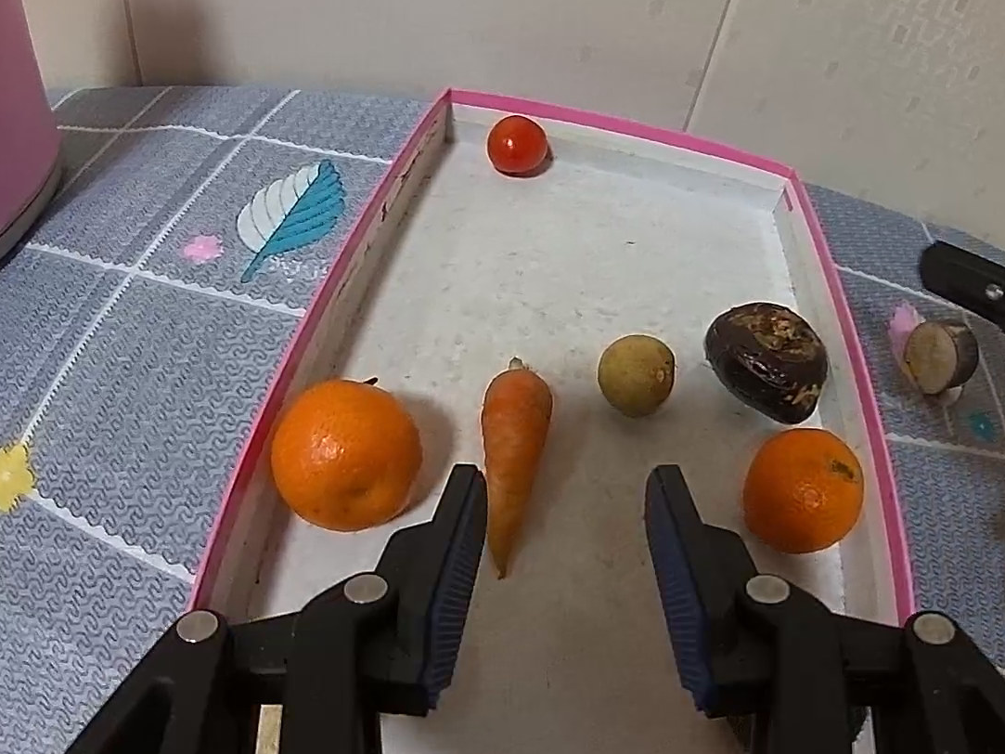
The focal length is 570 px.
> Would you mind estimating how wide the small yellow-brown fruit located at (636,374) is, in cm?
2.5 cm, roughly.
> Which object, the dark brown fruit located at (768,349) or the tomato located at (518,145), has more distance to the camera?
The more distant is the tomato.
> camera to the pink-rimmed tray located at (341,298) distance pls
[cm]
That's 18.2 cm.
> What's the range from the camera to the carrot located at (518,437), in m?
Roughly 0.160 m from the viewpoint.
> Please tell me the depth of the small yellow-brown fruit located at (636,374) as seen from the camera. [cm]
Roughly 17.7 cm from the viewpoint.
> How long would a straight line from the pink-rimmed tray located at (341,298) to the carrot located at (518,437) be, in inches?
Around 3.0 in, point to point.
